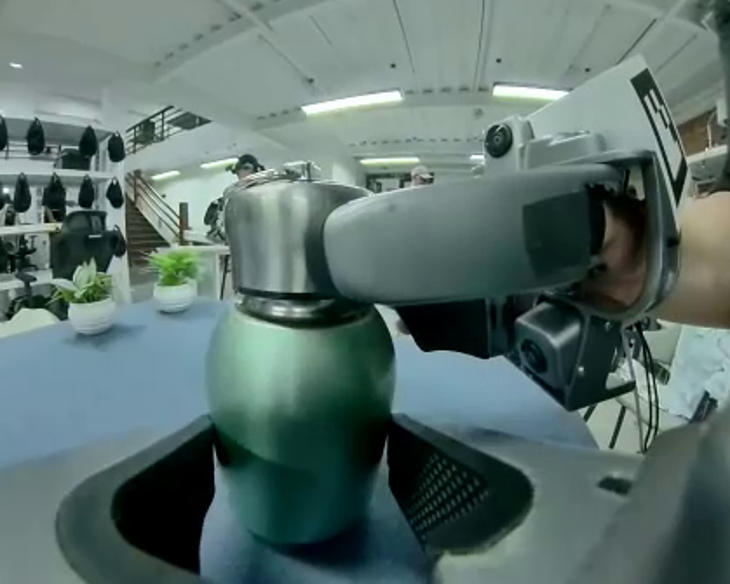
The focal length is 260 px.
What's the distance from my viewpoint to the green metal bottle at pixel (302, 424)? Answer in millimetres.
63 millimetres

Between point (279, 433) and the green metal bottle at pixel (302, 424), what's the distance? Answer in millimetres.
7 millimetres

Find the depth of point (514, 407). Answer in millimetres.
204 millimetres

